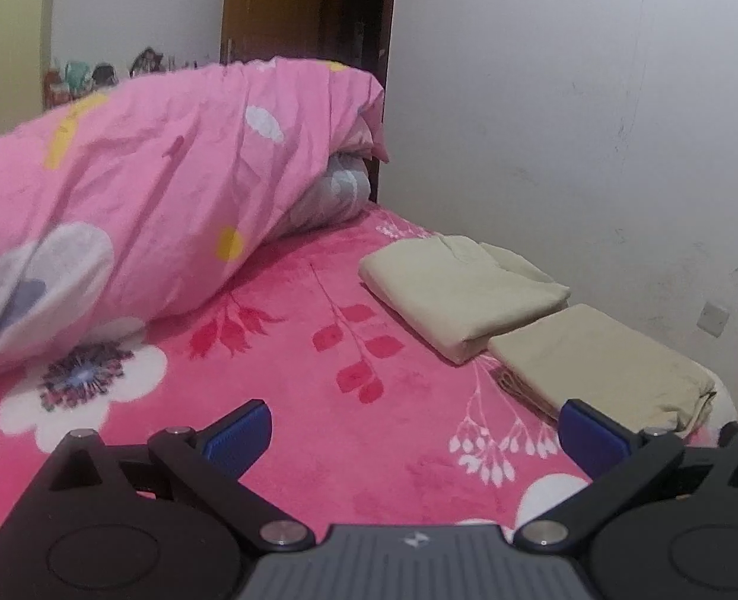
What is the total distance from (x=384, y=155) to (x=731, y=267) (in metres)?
1.00

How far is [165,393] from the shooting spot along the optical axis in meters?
0.46

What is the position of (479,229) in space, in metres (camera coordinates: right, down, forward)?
(0.431, -0.278, 1.704)

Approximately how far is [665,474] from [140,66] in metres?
2.56

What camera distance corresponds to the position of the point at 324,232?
0.86 m

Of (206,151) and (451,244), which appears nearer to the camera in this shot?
(206,151)

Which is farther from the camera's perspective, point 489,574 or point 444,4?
point 444,4

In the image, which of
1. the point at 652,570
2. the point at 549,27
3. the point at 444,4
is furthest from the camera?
the point at 444,4

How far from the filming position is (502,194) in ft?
5.11

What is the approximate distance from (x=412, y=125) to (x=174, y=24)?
145.2cm

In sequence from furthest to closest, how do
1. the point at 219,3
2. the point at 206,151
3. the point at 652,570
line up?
the point at 219,3 → the point at 206,151 → the point at 652,570

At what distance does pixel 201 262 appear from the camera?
574mm

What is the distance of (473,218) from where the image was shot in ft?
5.62

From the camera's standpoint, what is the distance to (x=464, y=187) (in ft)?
5.59

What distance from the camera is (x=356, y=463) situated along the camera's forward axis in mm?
391

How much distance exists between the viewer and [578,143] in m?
1.24

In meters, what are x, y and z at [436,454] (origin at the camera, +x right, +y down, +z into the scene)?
(0.062, 0.146, 0.397)

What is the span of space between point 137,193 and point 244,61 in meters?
1.85

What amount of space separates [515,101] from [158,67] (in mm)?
1811

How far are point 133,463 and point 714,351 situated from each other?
1.41 metres

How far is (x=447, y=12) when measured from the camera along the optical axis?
1.50 metres

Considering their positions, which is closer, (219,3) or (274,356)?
(274,356)

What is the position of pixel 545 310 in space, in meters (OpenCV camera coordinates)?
(0.236, 0.013, 0.564)
